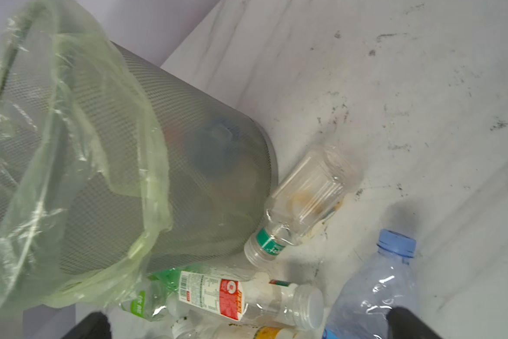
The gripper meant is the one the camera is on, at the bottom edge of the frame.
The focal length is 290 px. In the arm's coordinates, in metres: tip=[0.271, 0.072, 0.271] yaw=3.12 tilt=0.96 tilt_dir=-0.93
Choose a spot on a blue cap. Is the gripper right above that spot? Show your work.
Blue cap: pixel (393, 242)
Going straight down, the gripper lands at: (419, 262)
Error right in the picture ≈ -0.011 m
Error up in the picture ≈ 0.018 m
Picture right, in the arm's axes = (cos(yaw), sin(yaw)) = (cos(3.12), sin(3.12)) = (-1.000, 0.022)
Picture up, in the arm's axes = (-sin(yaw), cos(yaw)) = (-0.022, -1.000)
Move = error right × picture right + error up × picture up = -0.011 × (-1.000, 0.022) + 0.018 × (-0.022, -1.000) = (0.011, -0.018) m
New position = tip + move = (0.271, 0.072) + (0.011, -0.018) = (0.282, 0.054) m
Distance to move = √(0.011² + (-0.018)²) = 0.021 m
Lined up (within 0.02 m)? 0.021 ≥ 0.02, so no
